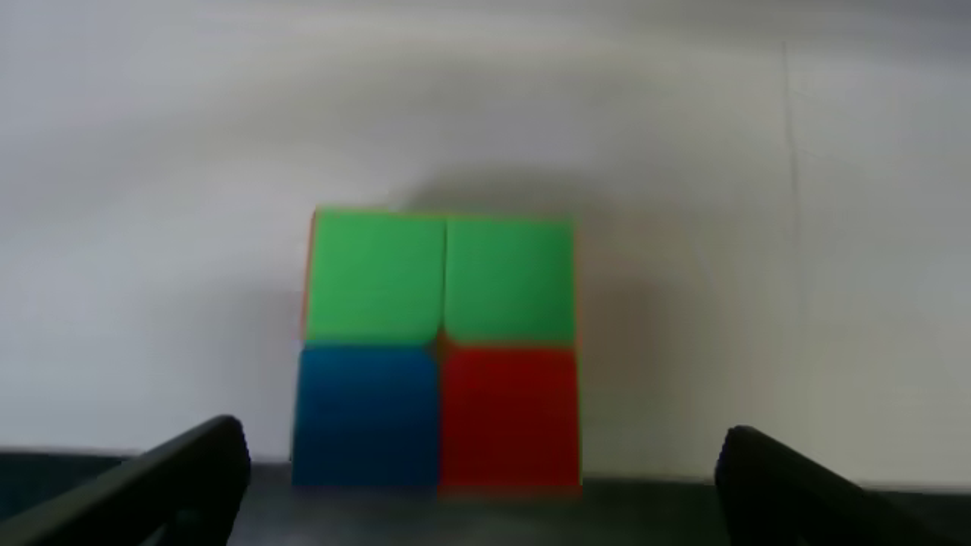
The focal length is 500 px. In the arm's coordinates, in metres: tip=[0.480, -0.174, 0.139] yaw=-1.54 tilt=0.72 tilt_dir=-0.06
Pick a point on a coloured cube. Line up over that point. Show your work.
Coloured cube: pixel (437, 352)
Going straight down, the gripper lands at: (484, 430)
Gap right in the picture ≈ -0.011 m
Gap up in the picture ≈ 0.014 m
Picture right, in the arm's axes = (cos(yaw), sin(yaw)) = (cos(-1.54), sin(-1.54)) = (0.031, -1.000)
Picture up, in the arm's axes = (-sin(yaw), cos(yaw)) = (1.000, 0.031)
Move = gap right × picture right + gap up × picture up = -0.011 × (0.031, -1.000) + 0.014 × (1.000, 0.031) = (0.014, 0.011) m
Goal = tip + move = (0.480, -0.174) + (0.014, 0.011) = (0.494, -0.163) m
Length of the move = √(0.014² + 0.011²) = 0.018 m
Already lined up (within 0.02 m)? 0.018 < 0.02, so yes
